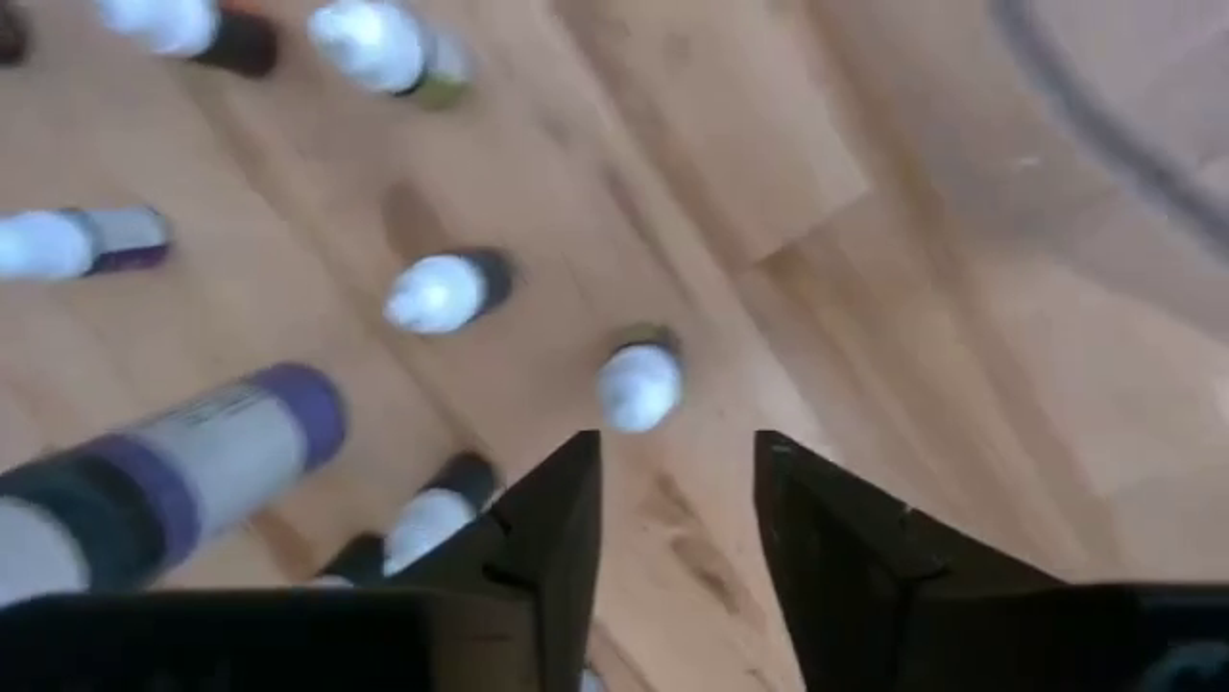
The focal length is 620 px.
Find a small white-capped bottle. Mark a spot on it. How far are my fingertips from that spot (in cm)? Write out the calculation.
Where the fingertips would meet: pixel (685, 452), depth ≈ 10.9 cm
Small white-capped bottle: pixel (62, 243), depth ≈ 15.5 cm
Forward = object depth - fingertip depth = 15.5 - 10.9 = 4.6 cm
Right of the fingertips ≈ -15.2 cm
Down from the fingertips ≈ -4.4 cm
Total distance = √(forward² + right² + down²) = √(4.6² + (-15.2)² + (-4.4)²) = 16.5 cm
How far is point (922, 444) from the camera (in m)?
0.17
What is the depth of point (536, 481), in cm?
8.4
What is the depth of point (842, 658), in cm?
7.5
